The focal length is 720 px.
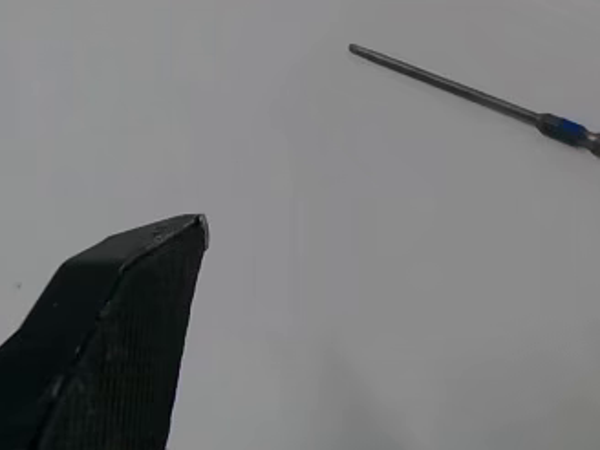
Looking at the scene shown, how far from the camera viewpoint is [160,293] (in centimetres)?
8.6

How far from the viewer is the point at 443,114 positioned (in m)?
0.237

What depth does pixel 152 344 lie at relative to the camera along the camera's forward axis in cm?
8.4

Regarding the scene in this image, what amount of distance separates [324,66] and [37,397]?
205mm

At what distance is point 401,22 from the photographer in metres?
0.257

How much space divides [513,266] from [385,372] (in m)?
0.050

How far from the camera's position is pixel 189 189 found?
23.7cm

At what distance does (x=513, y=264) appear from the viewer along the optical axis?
0.210 meters

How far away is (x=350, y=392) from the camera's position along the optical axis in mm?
196

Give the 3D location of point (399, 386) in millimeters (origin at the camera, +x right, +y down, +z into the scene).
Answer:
(27, 43, 195)

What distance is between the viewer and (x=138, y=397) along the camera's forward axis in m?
0.079

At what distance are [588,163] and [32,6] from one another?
211mm

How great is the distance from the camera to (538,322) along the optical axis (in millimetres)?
199

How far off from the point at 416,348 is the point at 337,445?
0.109ft

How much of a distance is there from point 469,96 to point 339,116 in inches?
1.76

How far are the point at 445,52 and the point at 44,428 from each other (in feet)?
0.709

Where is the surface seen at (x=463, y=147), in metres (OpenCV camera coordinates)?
(0.053, -0.025, 0.231)

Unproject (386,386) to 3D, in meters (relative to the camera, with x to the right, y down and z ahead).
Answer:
(0.023, 0.043, 0.195)
